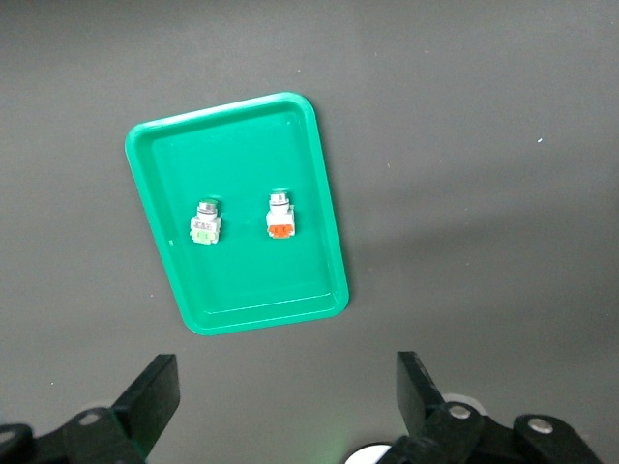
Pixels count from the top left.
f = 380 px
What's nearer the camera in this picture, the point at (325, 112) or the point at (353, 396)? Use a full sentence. From the camera's viewpoint, the closer of the point at (325, 112) and the point at (353, 396) is the point at (325, 112).
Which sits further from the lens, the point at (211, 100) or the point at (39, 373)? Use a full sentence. Of the point at (39, 373) and the point at (211, 100), the more distant from the viewpoint is the point at (39, 373).
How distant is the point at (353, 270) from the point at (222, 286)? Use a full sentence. A string stretched from the point at (222, 286) to the point at (353, 270) would measure 0.209 meters.
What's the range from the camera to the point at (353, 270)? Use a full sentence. The point at (353, 270) appears at a camera distance of 0.581 meters.
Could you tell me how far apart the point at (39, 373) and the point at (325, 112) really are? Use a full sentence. The distance separating the point at (39, 373) and the point at (325, 112) is roughly 0.676 meters.
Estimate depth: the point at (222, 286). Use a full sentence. Along the camera's viewing axis, the point at (222, 286) is 0.598 meters out.
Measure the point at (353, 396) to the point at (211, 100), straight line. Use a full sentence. The point at (211, 100) lies at a distance from the point at (353, 396) of about 0.534 meters.
